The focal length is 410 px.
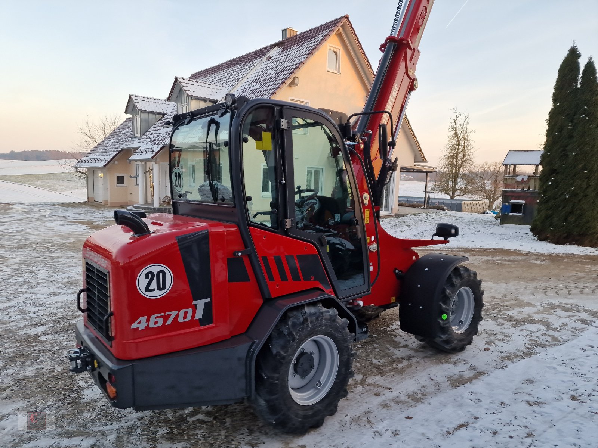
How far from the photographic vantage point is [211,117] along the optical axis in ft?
9.70

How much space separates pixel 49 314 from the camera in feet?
17.2

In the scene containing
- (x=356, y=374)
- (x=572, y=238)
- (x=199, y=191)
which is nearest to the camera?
(x=199, y=191)

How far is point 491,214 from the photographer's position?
24.3 metres

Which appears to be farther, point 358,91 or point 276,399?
point 358,91

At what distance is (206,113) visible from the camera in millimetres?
3066

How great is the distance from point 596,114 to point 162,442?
13.3m

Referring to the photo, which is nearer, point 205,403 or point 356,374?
point 205,403

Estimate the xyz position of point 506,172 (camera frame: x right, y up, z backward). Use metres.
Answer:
(9.56, 2.39, -18.72)

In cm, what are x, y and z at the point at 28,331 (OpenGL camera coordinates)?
(-311, -124, -467)

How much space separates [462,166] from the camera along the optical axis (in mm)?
33062

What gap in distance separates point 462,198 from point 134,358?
165 feet

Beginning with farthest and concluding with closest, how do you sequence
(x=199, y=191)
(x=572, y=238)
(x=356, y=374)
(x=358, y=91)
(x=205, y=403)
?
1. (x=358, y=91)
2. (x=572, y=238)
3. (x=356, y=374)
4. (x=199, y=191)
5. (x=205, y=403)

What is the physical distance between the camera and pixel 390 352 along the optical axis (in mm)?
4227

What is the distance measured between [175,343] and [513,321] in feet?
15.0

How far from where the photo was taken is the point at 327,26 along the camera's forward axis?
1627 centimetres

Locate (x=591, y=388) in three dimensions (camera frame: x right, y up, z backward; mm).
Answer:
(2520, -1420, -3500)

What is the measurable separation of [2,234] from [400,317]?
1220cm

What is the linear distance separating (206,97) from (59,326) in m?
13.8

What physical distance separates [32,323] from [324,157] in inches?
165

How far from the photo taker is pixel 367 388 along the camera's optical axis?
11.4ft

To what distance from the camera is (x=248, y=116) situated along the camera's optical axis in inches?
107

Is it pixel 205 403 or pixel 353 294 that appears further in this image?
pixel 353 294
